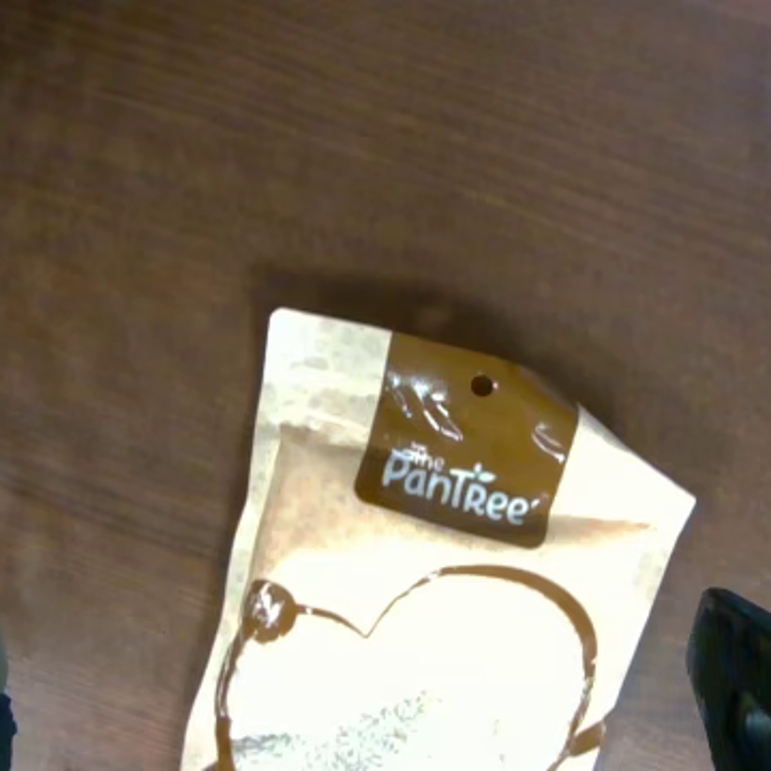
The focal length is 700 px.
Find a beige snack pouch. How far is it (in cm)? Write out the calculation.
Pixel: (457, 536)
Edges: (236, 539), (644, 623)
Size in pixels = √((644 − 236)² + (623 − 539)²) = 417 px
Real size ≈ 15.0 cm
Depth = focal length × real size / size in pixels = 700 × 15.0 / 417 = 25.2 cm
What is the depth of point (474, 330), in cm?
27.4
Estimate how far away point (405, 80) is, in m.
0.279
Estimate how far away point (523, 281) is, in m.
0.274
